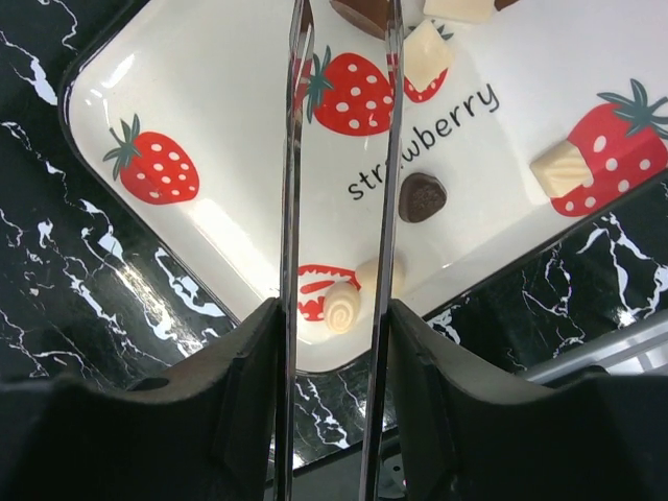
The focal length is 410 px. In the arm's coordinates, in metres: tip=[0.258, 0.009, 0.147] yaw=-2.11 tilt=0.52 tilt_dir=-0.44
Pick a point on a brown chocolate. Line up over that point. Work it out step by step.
Brown chocolate: at (423, 195)
Spot straight below the gripper: (346, 214)
Offset right in the picture ~ 0.049 m
Offset up in the picture ~ 0.016 m
Picture right, in the arm's axes = (cos(yaw), sin(yaw)) = (cos(-2.11), sin(-2.11)) = (-0.513, -0.858)
Picture up, in the arm's axes = (-sin(yaw), cos(yaw)) = (0.858, -0.513)
Move = offset right * picture right + offset up * picture up = 0.049 * (-0.513, -0.858) + 0.016 * (0.858, -0.513) = (-0.011, -0.050) m
Target = tip + move = (0.258, 0.009) + (-0.011, -0.050) = (0.247, -0.041) m
Distance to move = sqrt((-0.011)**2 + (-0.050)**2) = 0.051 m
Lined up already (within 0.02 m)? 0.051 >= 0.02, so no
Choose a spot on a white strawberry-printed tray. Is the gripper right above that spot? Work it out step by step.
White strawberry-printed tray: at (174, 110)
Spot straight below the gripper: (346, 214)
Offset right in the picture ~ -0.107 m
Offset up in the picture ~ 0.069 m
Picture right, in the arm's axes = (cos(yaw), sin(yaw)) = (cos(-2.11), sin(-2.11)) = (-0.513, -0.858)
Picture up, in the arm's axes = (-sin(yaw), cos(yaw)) = (0.858, -0.513)
Move = offset right * picture right + offset up * picture up = -0.107 * (-0.513, -0.858) + 0.069 * (0.858, -0.513) = (0.114, 0.056) m
Target = tip + move = (0.258, 0.009) + (0.114, 0.056) = (0.372, 0.065) m
Distance to move = sqrt(0.114**2 + 0.056**2) = 0.127 m
Lined up (within 0.02 m)? 0.127 >= 0.02, so no
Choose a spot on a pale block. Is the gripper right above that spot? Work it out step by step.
Pale block: at (559, 169)
Spot straight below the gripper: (346, 214)
Offset right in the picture ~ 0.131 m
Offset up in the picture ~ 0.033 m
Picture right, in the arm's axes = (cos(yaw), sin(yaw)) = (cos(-2.11), sin(-2.11)) = (-0.513, -0.858)
Picture up, in the arm's axes = (-sin(yaw), cos(yaw)) = (0.858, -0.513)
Move = offset right * picture right + offset up * picture up = 0.131 * (-0.513, -0.858) + 0.033 * (0.858, -0.513) = (-0.039, -0.129) m
Target = tip + move = (0.258, 0.009) + (-0.039, -0.129) = (0.219, -0.120) m
Distance to move = sqrt((-0.039)**2 + (-0.129)**2) = 0.135 m
Lined up (within 0.02 m)? 0.135 >= 0.02, so no
